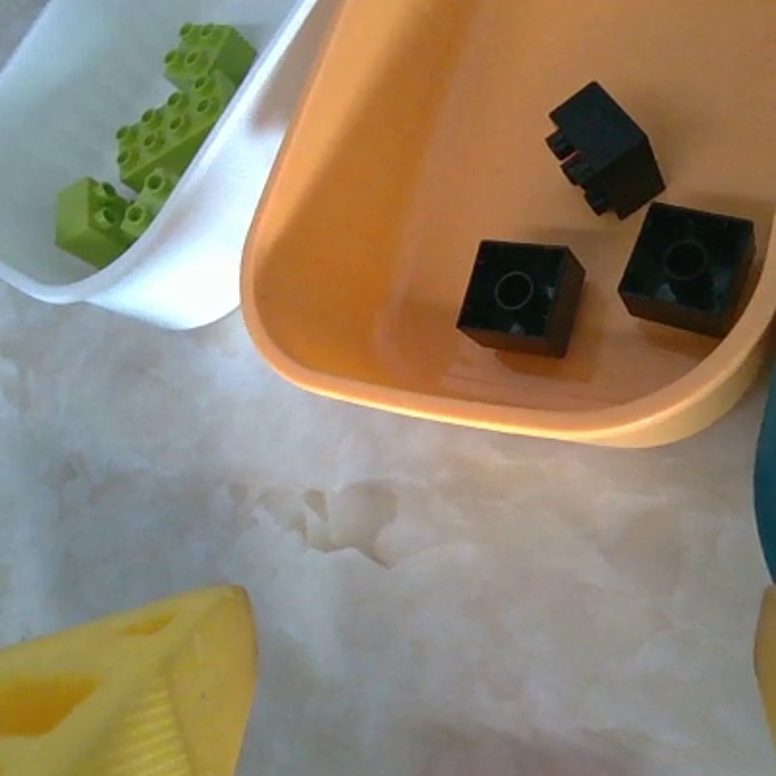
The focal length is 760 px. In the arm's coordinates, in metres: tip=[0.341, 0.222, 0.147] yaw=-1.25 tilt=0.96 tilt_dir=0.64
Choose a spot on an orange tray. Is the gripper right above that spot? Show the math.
Orange tray: at (522, 41)
Spot straight below the gripper: (705, 660)
Gap right in the picture ≈ -0.044 m
Gap up in the picture ≈ 0.233 m
Picture right, in the arm's axes = (cos(yaw), sin(yaw)) = (cos(-1.25), sin(-1.25)) = (0.315, -0.949)
Picture up, in the arm's axes = (-sin(yaw), cos(yaw)) = (0.949, 0.315)
Move = gap right × picture right + gap up × picture up = -0.044 × (0.315, -0.949) + 0.233 × (0.949, 0.315) = (0.207, 0.115) m
Target = tip + move = (0.341, 0.222) + (0.207, 0.115) = (0.548, 0.337) m
Length of the move = √(0.207² + 0.115²) = 0.237 m
Lined up (within 0.02 m)? 0.237 ≥ 0.02, so no
